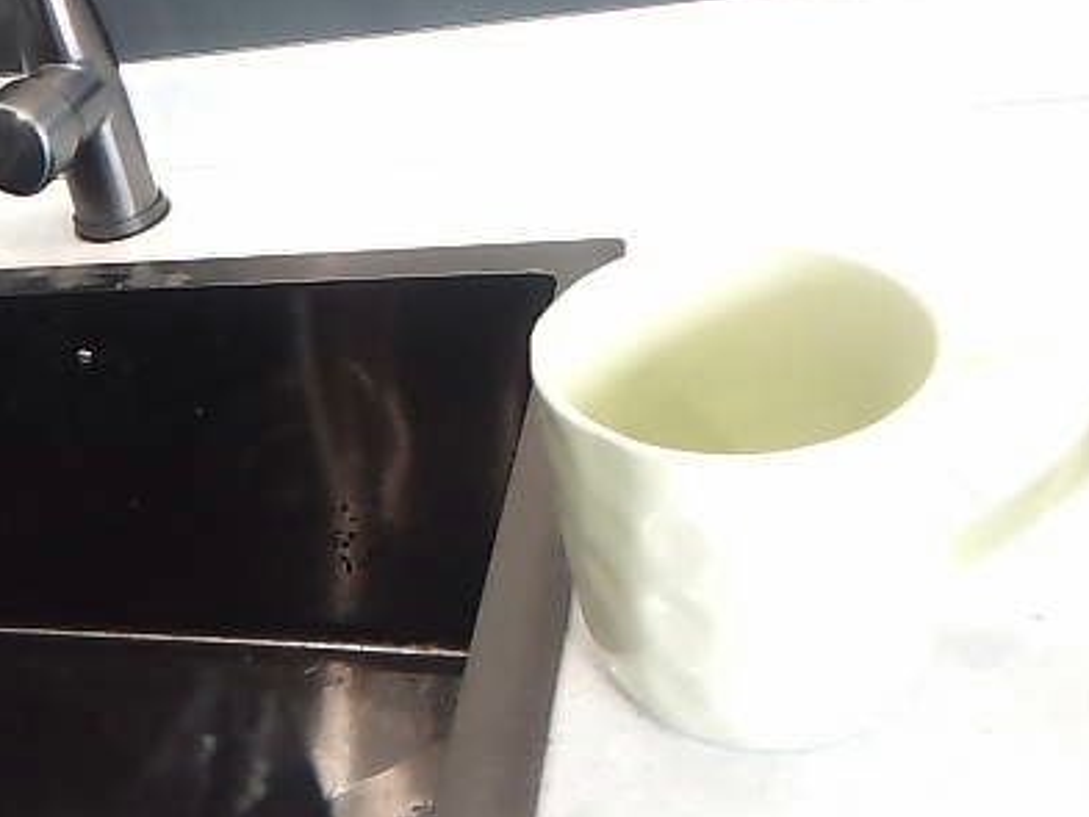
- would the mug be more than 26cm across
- No.
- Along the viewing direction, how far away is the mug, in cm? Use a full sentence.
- The distance from the camera to the mug is 30.9cm.
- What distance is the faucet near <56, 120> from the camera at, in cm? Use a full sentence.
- The faucet near <56, 120> has a depth from the camera of 54.5cm.
